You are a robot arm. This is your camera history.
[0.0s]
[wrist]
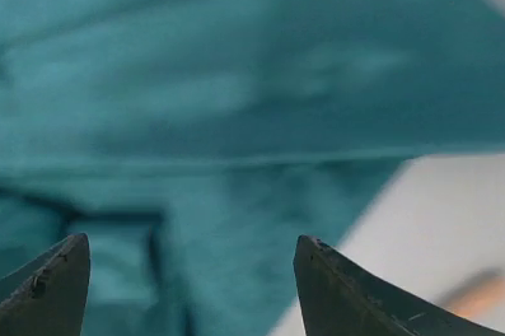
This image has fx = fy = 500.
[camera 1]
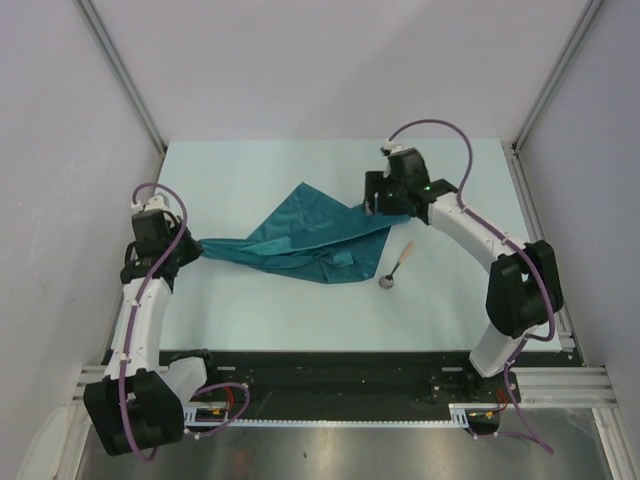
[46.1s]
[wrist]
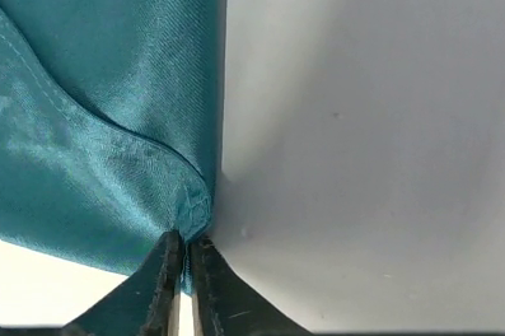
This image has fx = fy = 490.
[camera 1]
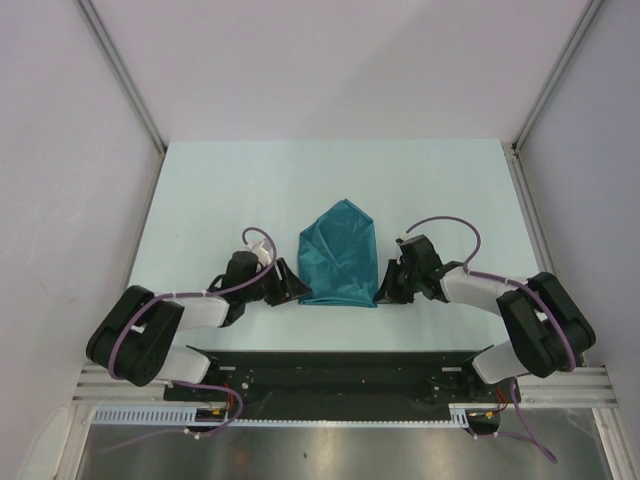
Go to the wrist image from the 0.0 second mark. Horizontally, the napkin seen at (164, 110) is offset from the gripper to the left.
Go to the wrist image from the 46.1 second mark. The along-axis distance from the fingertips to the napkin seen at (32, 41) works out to 4.8 cm.
